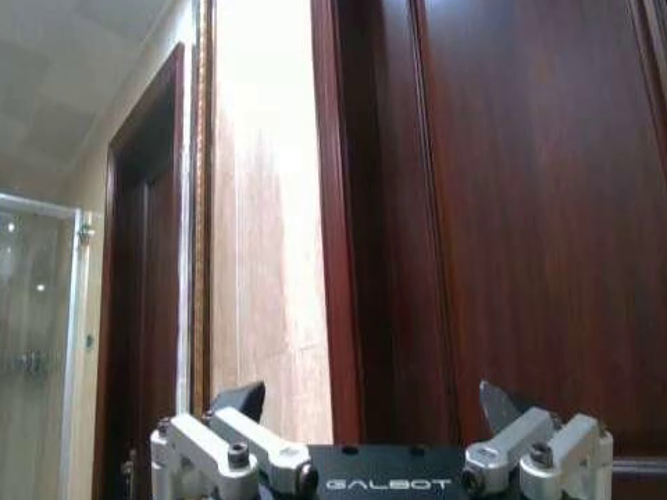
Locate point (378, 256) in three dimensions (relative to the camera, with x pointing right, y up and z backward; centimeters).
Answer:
(9.5, -0.8, -92.7)

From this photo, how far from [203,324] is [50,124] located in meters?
1.655

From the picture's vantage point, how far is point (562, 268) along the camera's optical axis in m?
0.677

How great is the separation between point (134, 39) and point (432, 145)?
145.3 cm

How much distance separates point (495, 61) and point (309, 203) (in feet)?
1.451

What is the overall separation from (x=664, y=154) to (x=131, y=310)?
191.4 centimetres

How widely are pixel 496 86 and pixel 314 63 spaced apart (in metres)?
0.403

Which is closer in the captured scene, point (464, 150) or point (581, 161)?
point (581, 161)

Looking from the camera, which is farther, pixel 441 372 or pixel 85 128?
pixel 85 128

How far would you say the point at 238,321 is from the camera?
118.4cm

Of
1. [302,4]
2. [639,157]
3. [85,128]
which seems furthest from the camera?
[85,128]

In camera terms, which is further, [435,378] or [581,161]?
[435,378]

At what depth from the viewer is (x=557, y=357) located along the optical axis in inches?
26.26

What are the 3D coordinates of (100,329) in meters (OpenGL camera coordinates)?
(-0.967, -0.249, -1.924)

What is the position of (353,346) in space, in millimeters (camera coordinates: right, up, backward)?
(40, -133, -843)

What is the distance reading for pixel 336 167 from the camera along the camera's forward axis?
91.9cm

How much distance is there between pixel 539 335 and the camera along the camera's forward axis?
691mm

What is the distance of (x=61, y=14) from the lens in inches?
66.42

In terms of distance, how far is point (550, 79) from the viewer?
72.5cm

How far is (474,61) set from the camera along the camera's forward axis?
843 millimetres

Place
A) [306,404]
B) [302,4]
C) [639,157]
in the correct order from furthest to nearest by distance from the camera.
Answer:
[302,4] → [306,404] → [639,157]

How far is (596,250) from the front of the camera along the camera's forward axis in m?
0.644

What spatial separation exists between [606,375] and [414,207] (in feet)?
1.346
